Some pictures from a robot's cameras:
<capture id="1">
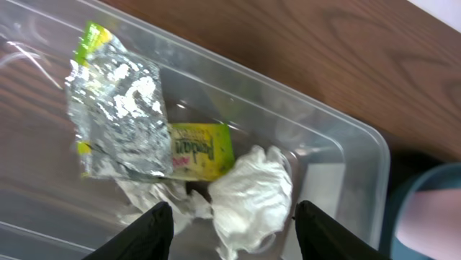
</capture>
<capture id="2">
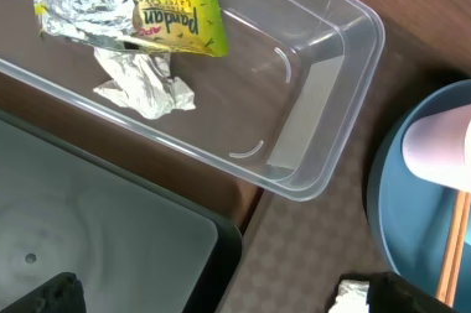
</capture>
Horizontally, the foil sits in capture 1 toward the left.
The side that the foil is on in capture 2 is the left.
